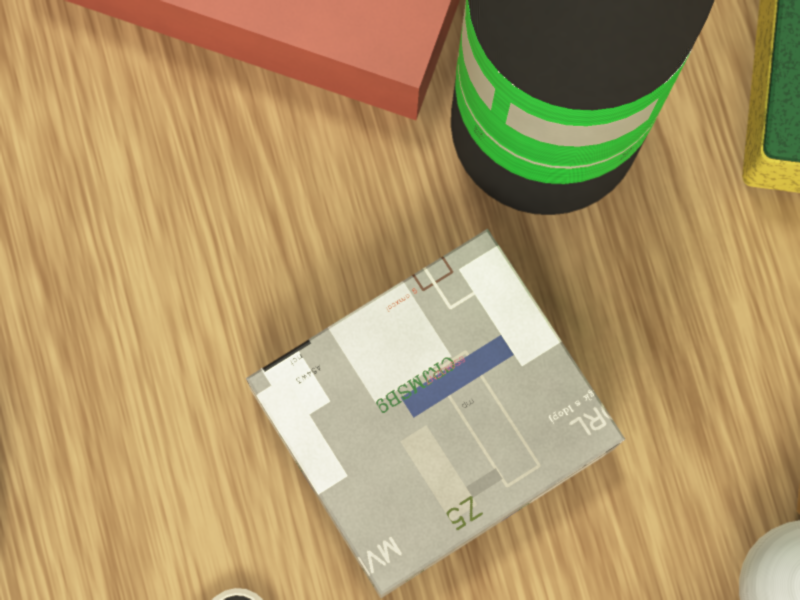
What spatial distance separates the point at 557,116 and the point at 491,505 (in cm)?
12.2

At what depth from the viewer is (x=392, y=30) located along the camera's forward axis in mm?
577

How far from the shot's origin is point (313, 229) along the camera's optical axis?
23.66 inches

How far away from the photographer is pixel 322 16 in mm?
578

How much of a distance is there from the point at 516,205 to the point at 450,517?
0.336ft

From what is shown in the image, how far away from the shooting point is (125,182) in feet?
1.978

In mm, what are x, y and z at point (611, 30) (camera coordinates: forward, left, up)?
(450, -49, 62)

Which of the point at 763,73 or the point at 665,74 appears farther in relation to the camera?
the point at 763,73

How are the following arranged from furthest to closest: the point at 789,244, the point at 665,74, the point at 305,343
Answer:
the point at 789,244, the point at 305,343, the point at 665,74

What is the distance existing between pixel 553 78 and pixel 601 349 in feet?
0.475

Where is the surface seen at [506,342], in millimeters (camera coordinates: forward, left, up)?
(566, -31, -12)

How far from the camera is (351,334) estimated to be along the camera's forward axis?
56.6 cm

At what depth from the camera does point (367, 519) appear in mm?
556

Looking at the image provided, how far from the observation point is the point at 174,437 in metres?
0.588

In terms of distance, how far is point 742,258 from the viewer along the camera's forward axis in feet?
1.972

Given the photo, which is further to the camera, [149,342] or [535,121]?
[149,342]

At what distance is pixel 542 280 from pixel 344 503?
0.319 feet

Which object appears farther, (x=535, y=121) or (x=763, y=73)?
(x=763, y=73)

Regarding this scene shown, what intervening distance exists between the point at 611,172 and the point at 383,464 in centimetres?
10.8

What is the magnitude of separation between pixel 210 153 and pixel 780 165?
0.174 metres

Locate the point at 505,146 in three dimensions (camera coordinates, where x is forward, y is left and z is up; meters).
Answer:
(0.544, -0.029, 0.043)

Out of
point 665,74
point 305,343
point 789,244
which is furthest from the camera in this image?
point 789,244

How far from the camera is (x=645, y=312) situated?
59.7cm
